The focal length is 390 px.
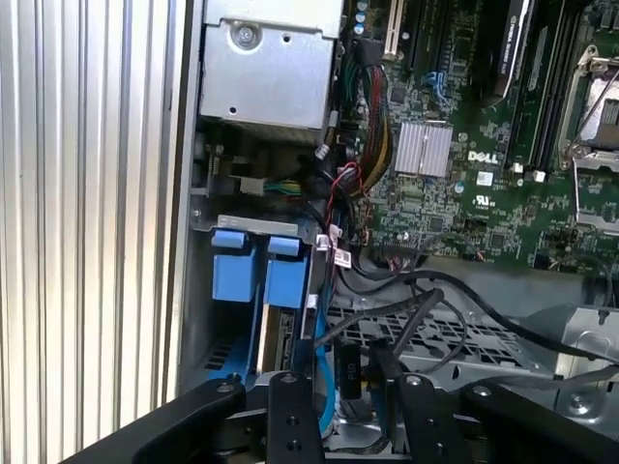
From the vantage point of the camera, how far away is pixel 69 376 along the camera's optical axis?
37.7cm

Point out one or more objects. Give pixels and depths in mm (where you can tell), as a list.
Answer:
- blue disk wire (329,385)
- black wire connector (348,371)
- perforated cage (435,333): 329 mm

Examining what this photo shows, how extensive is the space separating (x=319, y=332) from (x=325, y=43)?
0.619ft

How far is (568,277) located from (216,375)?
0.331 metres

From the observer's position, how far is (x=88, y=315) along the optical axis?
1.213 feet

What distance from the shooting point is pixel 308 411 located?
94 millimetres

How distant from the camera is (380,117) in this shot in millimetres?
261

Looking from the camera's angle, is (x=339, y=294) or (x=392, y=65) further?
(x=339, y=294)

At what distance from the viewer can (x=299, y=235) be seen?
0.693 ft

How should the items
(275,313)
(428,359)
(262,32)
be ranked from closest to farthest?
(262,32), (275,313), (428,359)

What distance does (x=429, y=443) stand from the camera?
0.267 feet

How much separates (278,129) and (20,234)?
0.997ft

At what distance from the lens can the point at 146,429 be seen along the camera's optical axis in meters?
0.086

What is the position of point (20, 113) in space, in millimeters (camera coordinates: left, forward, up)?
(262, 344, 112)

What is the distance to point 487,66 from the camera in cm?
27.1

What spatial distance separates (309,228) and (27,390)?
0.353 m

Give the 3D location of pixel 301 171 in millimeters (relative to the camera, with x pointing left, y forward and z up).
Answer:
(6, 316, 54)

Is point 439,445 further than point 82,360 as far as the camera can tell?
No
